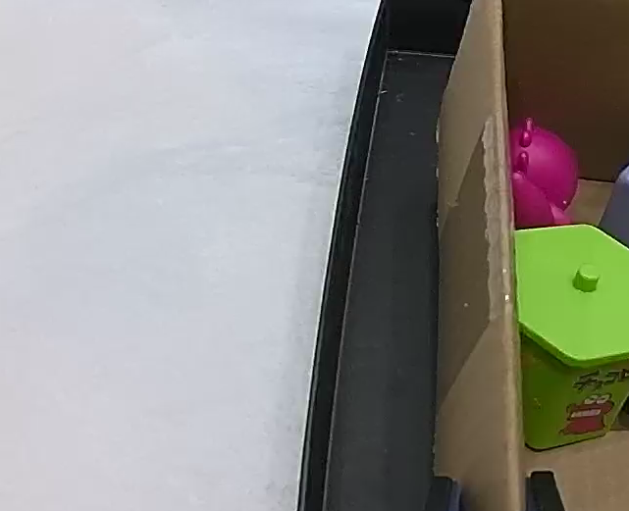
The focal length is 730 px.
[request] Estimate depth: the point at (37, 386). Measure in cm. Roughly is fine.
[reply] 25 centimetres
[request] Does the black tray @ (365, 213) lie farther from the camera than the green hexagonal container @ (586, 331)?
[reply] yes
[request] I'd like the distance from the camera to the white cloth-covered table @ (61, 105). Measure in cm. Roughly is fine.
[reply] 34 centimetres
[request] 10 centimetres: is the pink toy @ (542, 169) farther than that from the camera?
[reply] yes
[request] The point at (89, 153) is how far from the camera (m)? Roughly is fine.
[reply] 0.32 metres
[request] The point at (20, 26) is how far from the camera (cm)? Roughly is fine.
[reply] 38 centimetres
